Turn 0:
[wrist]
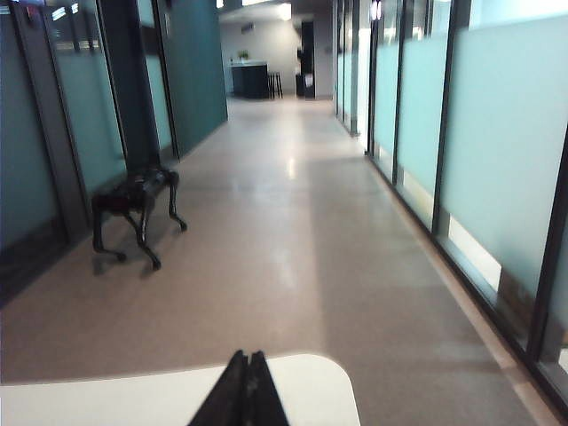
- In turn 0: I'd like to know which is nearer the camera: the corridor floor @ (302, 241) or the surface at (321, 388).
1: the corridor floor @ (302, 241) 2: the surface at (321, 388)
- 2: the surface at (321, 388)
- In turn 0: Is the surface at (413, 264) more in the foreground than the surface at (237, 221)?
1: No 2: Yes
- 2: Yes
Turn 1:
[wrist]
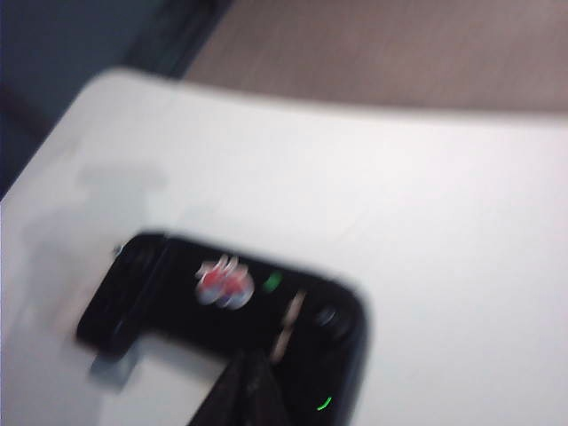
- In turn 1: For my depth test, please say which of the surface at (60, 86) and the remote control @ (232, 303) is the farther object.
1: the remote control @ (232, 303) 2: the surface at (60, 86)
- 2: the surface at (60, 86)
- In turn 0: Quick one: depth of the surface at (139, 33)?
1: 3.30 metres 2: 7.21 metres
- 1: 3.30 metres
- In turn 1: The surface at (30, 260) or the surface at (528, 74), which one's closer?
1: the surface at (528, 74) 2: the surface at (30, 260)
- 2: the surface at (30, 260)
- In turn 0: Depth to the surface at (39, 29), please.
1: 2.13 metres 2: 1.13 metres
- 1: 2.13 metres
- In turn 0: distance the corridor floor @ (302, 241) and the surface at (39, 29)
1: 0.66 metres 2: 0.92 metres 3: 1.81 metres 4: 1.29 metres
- 3: 1.81 metres
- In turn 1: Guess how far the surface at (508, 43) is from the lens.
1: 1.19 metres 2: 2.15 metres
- 1: 1.19 metres
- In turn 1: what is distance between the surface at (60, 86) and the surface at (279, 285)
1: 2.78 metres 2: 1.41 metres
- 2: 1.41 metres
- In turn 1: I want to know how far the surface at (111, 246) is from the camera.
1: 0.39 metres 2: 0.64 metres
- 1: 0.39 metres
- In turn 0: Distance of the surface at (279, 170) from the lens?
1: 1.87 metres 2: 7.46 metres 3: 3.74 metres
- 3: 3.74 metres
